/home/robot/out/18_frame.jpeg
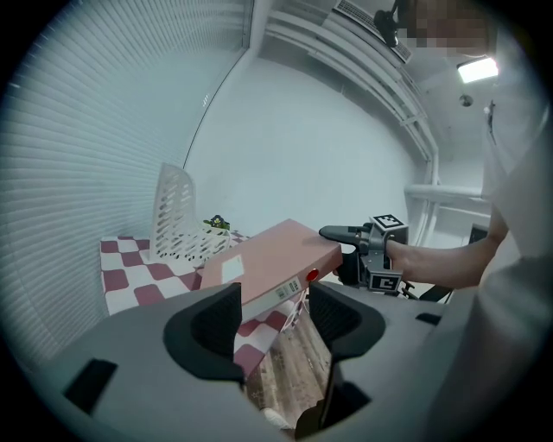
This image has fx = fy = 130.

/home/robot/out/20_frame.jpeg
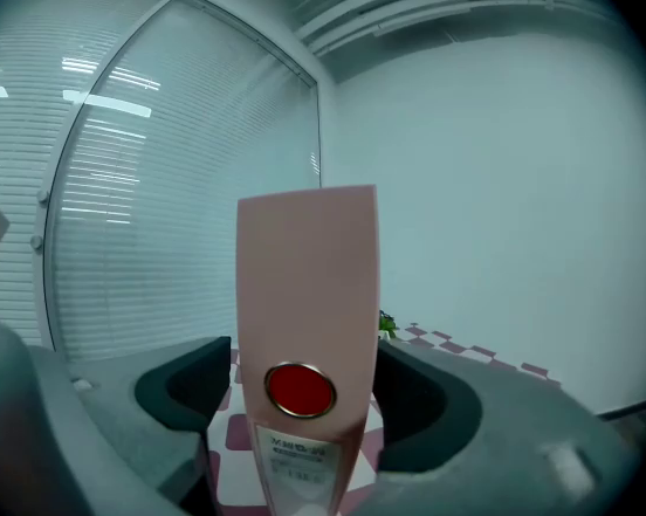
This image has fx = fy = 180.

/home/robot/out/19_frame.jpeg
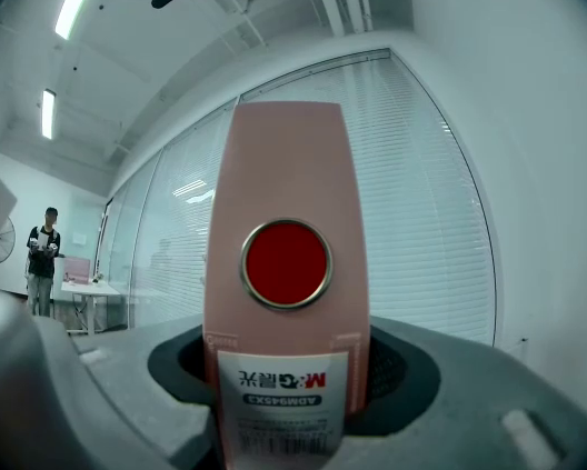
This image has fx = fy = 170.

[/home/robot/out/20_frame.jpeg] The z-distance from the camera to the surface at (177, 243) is 16.0 in.
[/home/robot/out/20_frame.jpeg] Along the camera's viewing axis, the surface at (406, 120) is 36.7 in out.
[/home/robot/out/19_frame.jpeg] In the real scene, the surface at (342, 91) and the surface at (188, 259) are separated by 47.4 in, point to point.
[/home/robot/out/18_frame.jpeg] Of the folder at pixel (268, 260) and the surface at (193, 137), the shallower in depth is the folder at pixel (268, 260).
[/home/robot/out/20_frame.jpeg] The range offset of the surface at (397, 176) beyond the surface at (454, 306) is 6.5 in.
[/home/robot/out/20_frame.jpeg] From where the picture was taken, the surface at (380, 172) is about 41.1 in away.
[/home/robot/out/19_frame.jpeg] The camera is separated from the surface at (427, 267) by 16.3 in.
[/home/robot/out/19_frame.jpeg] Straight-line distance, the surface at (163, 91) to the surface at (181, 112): 28.9 in.
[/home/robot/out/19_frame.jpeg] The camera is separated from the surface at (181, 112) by 58.6 in.
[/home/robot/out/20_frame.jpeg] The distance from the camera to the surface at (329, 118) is 41.9 in.
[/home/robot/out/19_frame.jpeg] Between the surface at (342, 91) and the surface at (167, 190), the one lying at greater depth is the surface at (167, 190).
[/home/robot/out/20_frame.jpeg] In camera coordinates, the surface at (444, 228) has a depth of 34.1 in.
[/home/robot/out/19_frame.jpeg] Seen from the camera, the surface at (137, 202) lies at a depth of 54.6 in.
